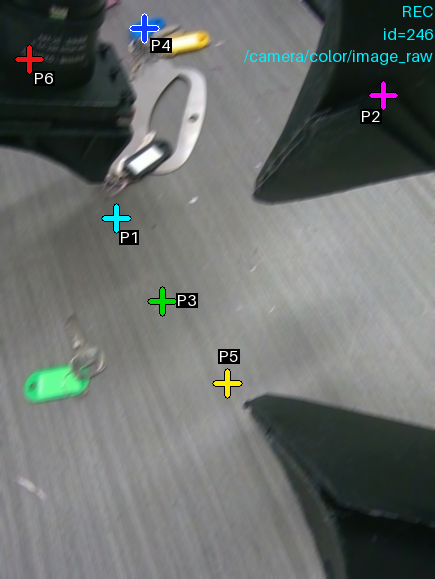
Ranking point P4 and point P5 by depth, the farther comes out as point P4.
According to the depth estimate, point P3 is 280 mm from the camera.
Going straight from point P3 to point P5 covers 78 mm.
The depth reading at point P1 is 313 mm.
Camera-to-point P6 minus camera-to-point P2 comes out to 109 mm.
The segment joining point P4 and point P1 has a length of 221 mm.
